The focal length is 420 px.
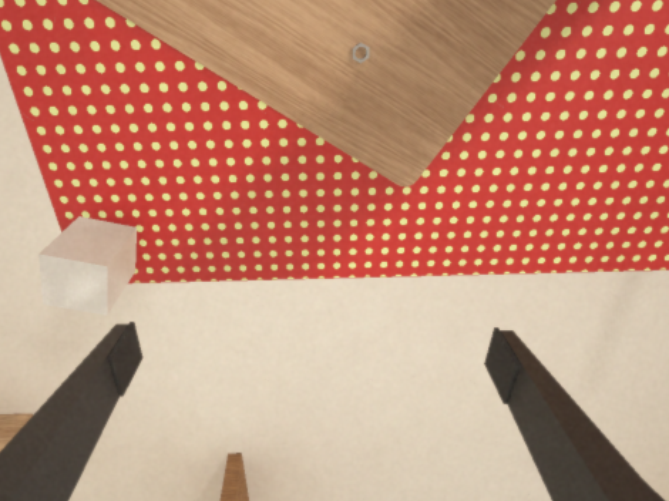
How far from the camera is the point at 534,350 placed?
139.0 centimetres

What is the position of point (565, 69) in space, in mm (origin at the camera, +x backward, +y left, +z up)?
(-272, -141, 112)

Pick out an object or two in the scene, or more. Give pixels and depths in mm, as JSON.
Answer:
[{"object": "block", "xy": [88, 265], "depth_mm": 255}, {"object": "nut", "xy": [355, 49], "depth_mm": 250}]

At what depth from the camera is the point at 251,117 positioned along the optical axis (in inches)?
10.69

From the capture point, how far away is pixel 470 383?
1.447 metres

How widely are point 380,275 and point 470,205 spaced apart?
0.084 m

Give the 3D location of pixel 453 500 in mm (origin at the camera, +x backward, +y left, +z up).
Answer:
(-1780, -482, -1025)

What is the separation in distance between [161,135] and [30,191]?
3.259 feet

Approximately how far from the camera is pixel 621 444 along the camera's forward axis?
165.0 cm

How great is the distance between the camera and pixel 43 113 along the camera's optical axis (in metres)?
0.260

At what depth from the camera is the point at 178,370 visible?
4.410ft

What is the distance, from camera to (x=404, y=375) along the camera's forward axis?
55.53 inches

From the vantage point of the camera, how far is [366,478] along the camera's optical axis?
1680 mm

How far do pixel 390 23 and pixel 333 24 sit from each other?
0.109 feet
